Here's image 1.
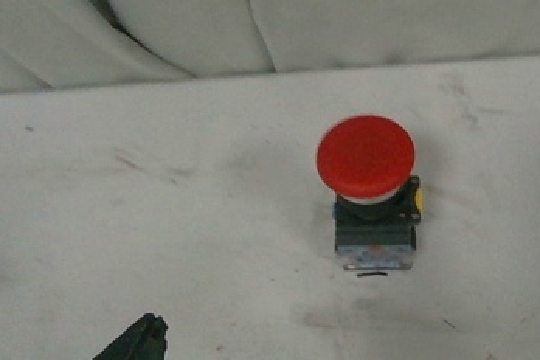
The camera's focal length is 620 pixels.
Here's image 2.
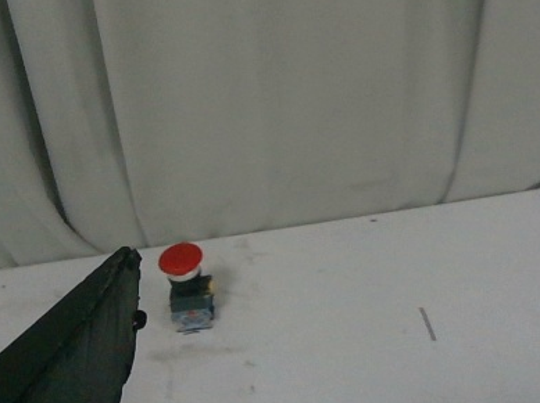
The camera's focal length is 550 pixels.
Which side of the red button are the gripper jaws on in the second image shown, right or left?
Right.
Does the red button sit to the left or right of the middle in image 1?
Right.
